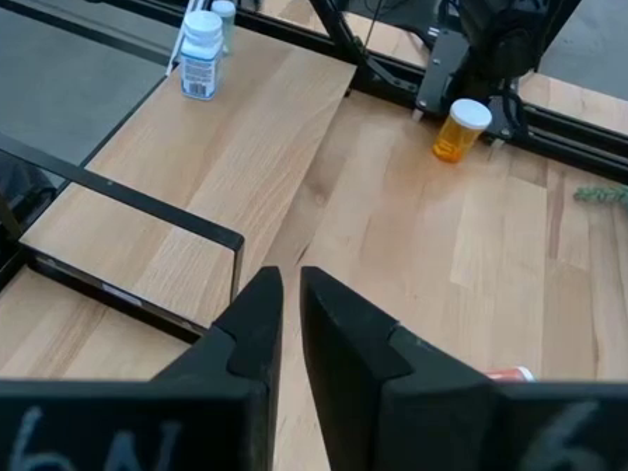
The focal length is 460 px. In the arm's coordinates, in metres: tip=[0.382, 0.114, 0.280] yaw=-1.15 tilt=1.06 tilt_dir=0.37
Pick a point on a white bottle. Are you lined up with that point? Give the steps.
White bottle: at (202, 24)
Spot straight below the gripper: below the picture
Offset right in the picture: about -0.046 m
Offset up in the picture: about 0.390 m
Picture right, in the arm's axes = (cos(yaw), sin(yaw)) = (cos(-1.15), sin(-1.15)) = (0.408, -0.913)
Picture up, in the arm's axes = (-sin(yaw), cos(yaw)) = (0.913, 0.408)
Move = offset right * picture right + offset up * picture up = -0.046 * (0.408, -0.913) + 0.390 * (0.913, 0.408) = (0.337, 0.201) m
Goal = tip + move = (0.382, 0.114) + (0.337, 0.201) = (0.719, 0.315) m
Distance to move = sqrt(0.337^2 + 0.201^2) = 0.392 m
Lined up (within 0.02 m)? 0.392 >= 0.02, so no
